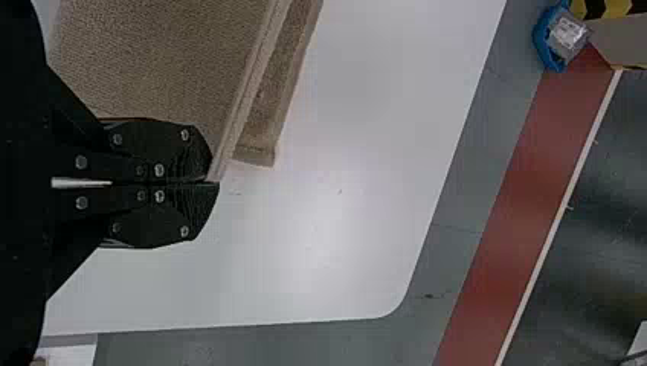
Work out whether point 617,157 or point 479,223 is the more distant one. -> Point 617,157, by depth.
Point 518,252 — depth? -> 2.31 m, roughly.
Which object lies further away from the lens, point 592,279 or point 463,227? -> I'd go with point 592,279.
